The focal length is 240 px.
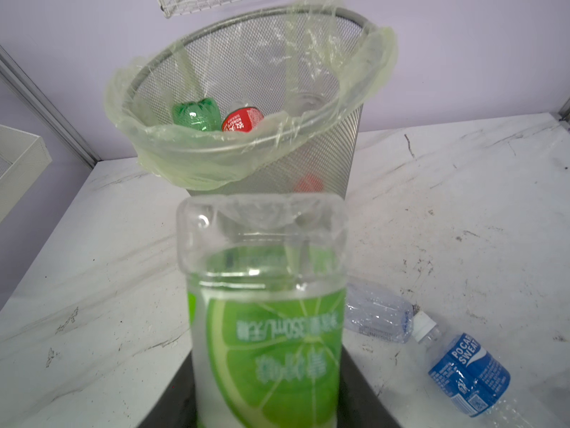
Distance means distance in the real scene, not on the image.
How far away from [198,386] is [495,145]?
25.20 inches

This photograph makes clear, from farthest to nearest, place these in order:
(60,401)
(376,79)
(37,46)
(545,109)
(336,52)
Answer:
(545,109) → (37,46) → (60,401) → (336,52) → (376,79)

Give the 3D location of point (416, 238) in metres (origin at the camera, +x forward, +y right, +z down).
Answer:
(0.418, 0.215, 0.037)

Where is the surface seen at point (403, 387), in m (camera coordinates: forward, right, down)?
(0.312, 0.143, 0.198)

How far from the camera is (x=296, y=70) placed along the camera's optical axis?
1.131 feet

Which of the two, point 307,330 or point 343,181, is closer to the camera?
point 307,330

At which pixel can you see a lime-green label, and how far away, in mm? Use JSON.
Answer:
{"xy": [268, 315], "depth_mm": 57}

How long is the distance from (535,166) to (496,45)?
217 millimetres

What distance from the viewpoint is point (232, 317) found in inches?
2.24

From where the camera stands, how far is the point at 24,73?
1.627ft

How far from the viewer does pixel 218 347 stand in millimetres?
57

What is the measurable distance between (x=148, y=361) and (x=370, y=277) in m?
0.366

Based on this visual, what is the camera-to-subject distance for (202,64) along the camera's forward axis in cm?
32.3

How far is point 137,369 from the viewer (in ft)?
1.158

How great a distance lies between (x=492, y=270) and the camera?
1.237 ft

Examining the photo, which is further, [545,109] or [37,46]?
[545,109]

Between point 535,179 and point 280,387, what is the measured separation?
23.38 inches

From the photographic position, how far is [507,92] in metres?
0.528
